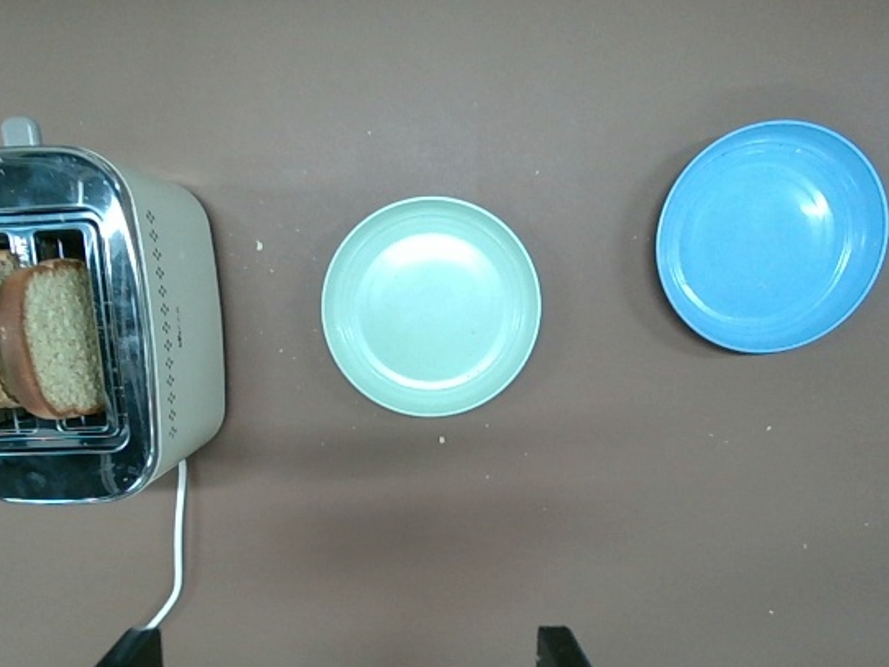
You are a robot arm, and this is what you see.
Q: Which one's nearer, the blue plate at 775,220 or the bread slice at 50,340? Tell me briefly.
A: The bread slice is nearer.
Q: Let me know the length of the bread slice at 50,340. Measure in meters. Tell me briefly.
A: Somewhere around 0.101 m.
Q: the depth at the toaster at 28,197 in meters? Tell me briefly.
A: The camera is 0.419 m from the toaster at 28,197.
